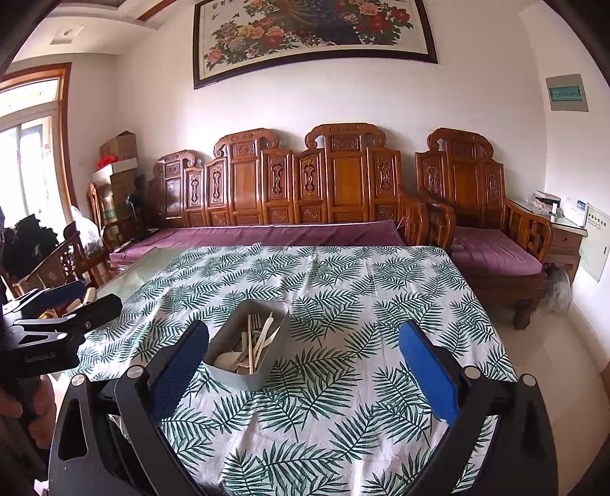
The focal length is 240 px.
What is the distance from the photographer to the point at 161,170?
5.483 feet

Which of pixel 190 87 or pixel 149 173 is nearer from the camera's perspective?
pixel 190 87

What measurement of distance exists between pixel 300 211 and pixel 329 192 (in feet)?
0.732

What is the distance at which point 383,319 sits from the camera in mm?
501

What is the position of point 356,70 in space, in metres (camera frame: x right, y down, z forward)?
(0.341, -1.213, 1.135)

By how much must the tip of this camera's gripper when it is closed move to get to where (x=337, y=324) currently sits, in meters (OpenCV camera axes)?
(0.075, 0.112, 0.376)

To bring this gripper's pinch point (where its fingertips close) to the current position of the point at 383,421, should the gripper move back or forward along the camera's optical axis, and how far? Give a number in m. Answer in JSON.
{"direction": "forward", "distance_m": 0.156}

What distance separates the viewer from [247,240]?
1.318 meters

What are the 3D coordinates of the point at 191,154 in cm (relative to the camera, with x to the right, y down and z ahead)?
(-88.2, -81.3, 157.5)

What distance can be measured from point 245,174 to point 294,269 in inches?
41.63

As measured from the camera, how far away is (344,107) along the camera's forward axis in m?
1.273

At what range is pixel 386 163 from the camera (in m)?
1.310

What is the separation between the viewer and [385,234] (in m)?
1.209

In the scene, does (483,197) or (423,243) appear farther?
(483,197)

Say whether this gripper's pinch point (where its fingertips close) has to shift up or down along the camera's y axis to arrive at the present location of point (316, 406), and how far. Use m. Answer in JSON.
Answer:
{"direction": "down", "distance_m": 0.205}

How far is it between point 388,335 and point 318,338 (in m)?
0.149

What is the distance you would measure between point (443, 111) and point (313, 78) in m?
0.889

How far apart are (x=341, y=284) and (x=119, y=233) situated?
1812 mm

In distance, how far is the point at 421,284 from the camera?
23.79 inches

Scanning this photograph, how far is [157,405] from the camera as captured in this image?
0.061 m

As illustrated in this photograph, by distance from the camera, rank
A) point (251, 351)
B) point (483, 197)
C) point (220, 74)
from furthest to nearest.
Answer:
point (220, 74)
point (483, 197)
point (251, 351)

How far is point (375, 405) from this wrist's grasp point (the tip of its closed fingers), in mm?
299

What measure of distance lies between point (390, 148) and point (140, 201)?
6.508 feet

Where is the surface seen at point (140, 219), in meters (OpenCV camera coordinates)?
(-1.382, -0.323, 1.632)

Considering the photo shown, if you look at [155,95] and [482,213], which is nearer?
[482,213]

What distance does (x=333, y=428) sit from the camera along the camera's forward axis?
0.288 meters

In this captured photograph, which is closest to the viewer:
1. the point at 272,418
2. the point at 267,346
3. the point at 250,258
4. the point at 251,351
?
the point at 272,418
